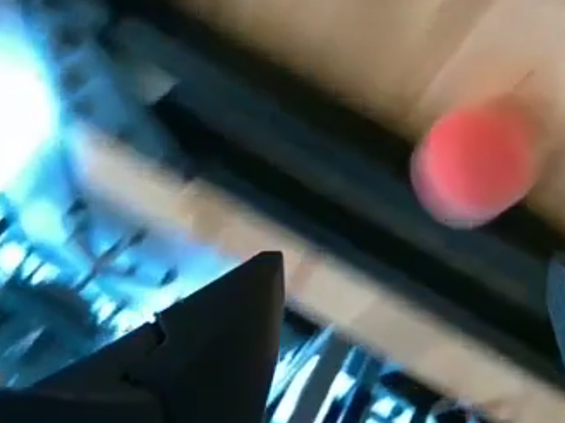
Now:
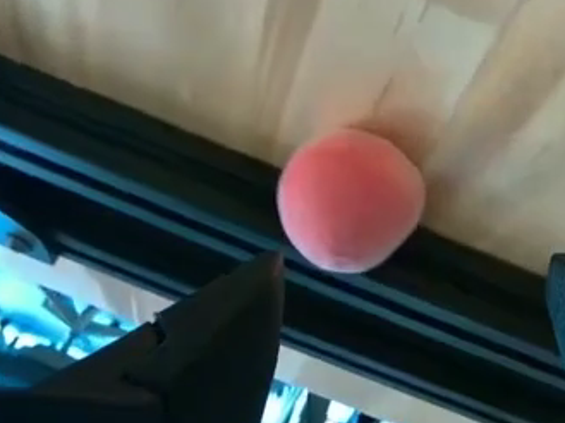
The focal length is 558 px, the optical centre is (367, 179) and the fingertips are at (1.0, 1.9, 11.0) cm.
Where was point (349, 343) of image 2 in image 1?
[438, 285]
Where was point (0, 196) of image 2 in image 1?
[163, 123]
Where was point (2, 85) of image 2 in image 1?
[185, 32]
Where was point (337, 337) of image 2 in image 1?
[428, 279]
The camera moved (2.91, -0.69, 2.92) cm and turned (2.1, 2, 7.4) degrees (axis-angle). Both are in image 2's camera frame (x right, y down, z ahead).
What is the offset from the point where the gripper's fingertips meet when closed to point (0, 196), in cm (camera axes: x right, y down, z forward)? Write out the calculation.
Match in image 1: (163, 123)
Lens distortion: small
Corrected for the turn = (163, 123) rotated by (-2.1, -2, -7.4) degrees = (137, 171)
Disparity in x = 137 − 0 = 137 px
Pixels from centre = 137 − 367 = -230 px
Depth = (focal length × move right − pixels from centre × move ahead) ÷ disparity = (558 × 2.91 − (-230) × 2.92) ÷ 137 = (1623.78 − (-671.6)) ÷ 137 = 2295.38 ÷ 137 = 16.8 cm
Right of the camera = (x − centre x) × depth ÷ focal length = (0 − 367) × 16.8 ÷ 558 = -11.0 cm
Down from the camera = (y − centre y) × depth ÷ focal length = (196 − 179) × 16.8 ÷ 558 = 0.5 cm
From the fingertips = (right, down, depth) − fingertips = (-11.0, 0.5, 16.8) − (1.0, 1.9, 11.0) = (-12.0, -1.4, 5.8) cm
Between the fingers? no
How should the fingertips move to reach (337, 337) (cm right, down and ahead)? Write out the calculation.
Match in image 1: (428, 279)
Lens distortion: small
Corrected for the turn = (428, 279) rotated by (-2.1, -2, -7.4) degrees = (422, 292)
Disparity in x = 422 − 337 = 85 px
Pixels from centre = 422 − 367 = 55 px
Depth = (focal length × move right − pixels from centre × move ahead) ÷ disparity = (558 × 2.91 − 55 × 2.92) ÷ 85 = (1623.78 − 160.6) ÷ 85 = 1463.18 ÷ 85 = 17.2 cm
Right of the camera = (x − centre x) × depth ÷ focal length = (337 − 367) × 17.2 ÷ 558 = -0.9 cm
Down from the camera = (y − centre y) × depth ÷ focal length = (337 − 179) × 17.2 ÷ 558 = 4.9 cm
From the fingertips = (right, down, depth) − fingertips = (-0.9, 4.9, 17.2) − (1.0, 1.9, 11.0) = (-1.9, 3.0, 6.2) cm
Between the fingers? no
